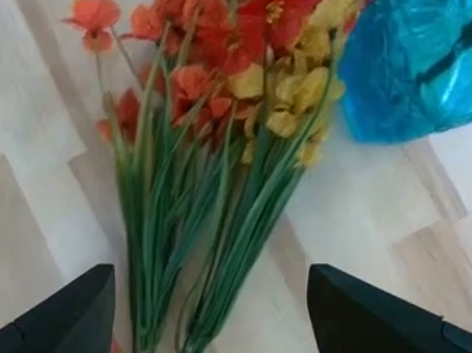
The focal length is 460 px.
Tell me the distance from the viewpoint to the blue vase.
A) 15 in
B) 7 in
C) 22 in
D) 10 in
B
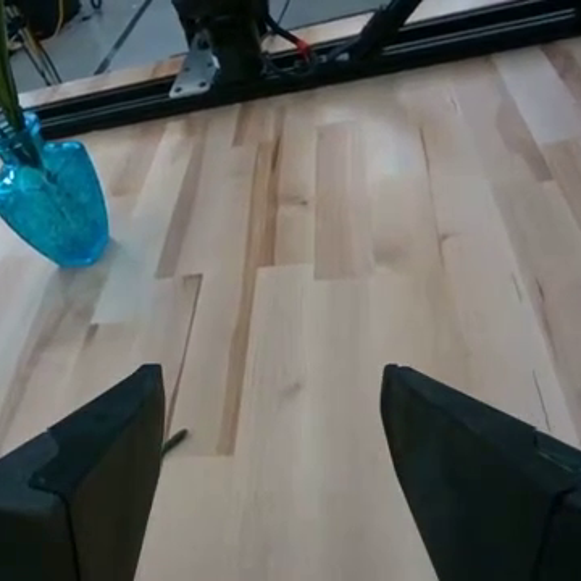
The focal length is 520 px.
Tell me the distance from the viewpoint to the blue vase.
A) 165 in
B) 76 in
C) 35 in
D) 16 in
D
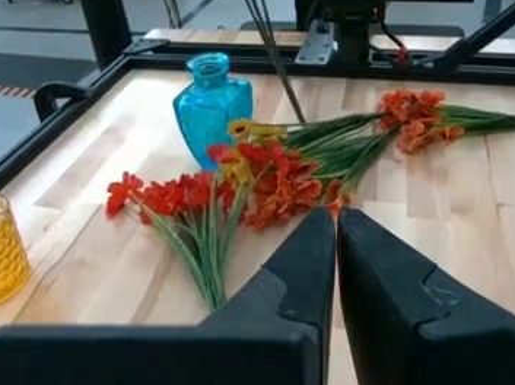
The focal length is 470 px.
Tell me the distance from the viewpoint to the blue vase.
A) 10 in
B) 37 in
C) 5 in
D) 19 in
D
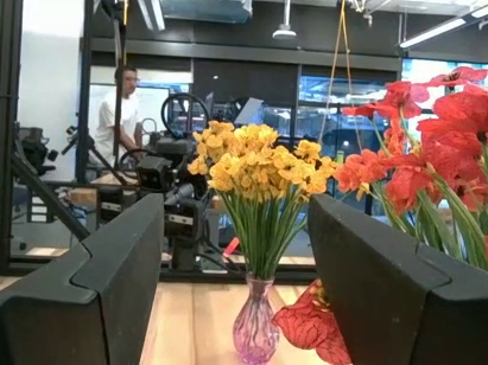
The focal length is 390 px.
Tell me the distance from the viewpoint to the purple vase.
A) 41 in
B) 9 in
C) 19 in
C
